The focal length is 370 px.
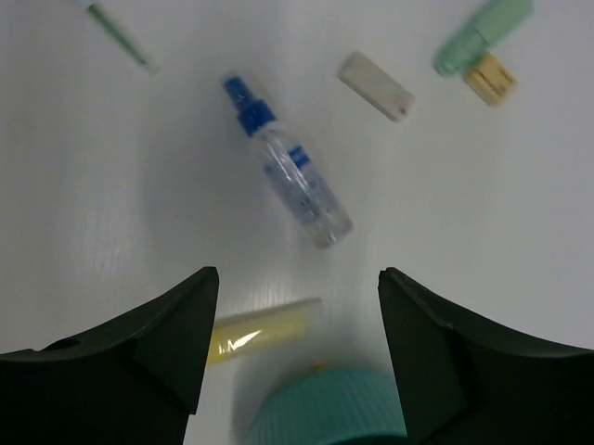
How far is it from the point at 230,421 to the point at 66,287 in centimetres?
15.4

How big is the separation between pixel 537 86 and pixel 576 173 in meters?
0.079

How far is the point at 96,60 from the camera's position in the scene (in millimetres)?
241

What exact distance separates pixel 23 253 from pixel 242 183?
155 millimetres

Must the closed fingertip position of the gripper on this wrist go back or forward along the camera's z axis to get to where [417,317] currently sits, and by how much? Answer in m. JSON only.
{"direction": "back", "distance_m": 0.047}

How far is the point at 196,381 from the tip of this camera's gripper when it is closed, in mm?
53

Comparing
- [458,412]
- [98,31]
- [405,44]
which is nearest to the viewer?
[458,412]

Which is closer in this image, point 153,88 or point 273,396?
point 153,88

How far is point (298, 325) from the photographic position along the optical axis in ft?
0.899

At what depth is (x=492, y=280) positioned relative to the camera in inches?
11.59

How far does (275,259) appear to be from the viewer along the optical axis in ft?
0.882

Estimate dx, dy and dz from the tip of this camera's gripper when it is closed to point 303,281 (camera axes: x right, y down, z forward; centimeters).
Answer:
(0.2, 1.9, 12.4)

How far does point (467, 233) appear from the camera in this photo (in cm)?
28.7

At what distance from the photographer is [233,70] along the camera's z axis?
253mm

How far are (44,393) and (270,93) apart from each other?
0.239 m

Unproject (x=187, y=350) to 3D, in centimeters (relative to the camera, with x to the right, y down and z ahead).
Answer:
(-3.5, 3.8, 11.0)

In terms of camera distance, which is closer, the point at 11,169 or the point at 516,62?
the point at 11,169

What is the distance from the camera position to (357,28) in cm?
26.2

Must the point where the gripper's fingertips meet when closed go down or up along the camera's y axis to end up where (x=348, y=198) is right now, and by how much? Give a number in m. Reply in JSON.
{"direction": "up", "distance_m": 0.043}

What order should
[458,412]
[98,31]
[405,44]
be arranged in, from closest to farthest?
[458,412] < [98,31] < [405,44]

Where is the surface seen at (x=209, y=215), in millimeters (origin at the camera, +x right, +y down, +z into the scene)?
(-67, -8, 260)

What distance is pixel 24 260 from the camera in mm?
245

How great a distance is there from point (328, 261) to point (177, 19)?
19.9 centimetres

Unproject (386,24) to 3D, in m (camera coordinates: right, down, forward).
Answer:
(0.060, -0.148, 0.264)

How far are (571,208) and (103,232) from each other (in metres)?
0.363

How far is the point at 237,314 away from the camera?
0.269 m

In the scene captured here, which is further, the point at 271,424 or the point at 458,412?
the point at 271,424
